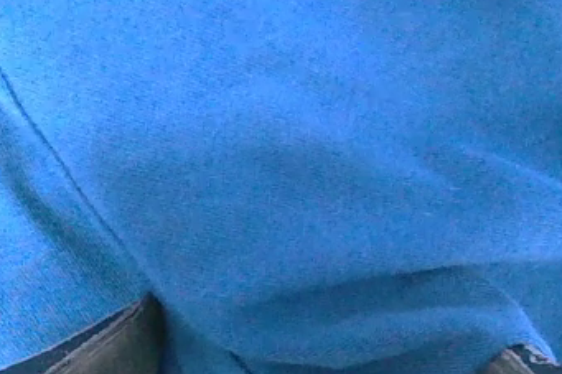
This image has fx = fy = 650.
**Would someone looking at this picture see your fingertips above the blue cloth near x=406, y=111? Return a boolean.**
False

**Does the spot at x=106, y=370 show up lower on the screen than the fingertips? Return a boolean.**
True

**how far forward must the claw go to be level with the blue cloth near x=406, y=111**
Approx. 2.7 cm

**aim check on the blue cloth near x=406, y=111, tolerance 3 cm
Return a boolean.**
False

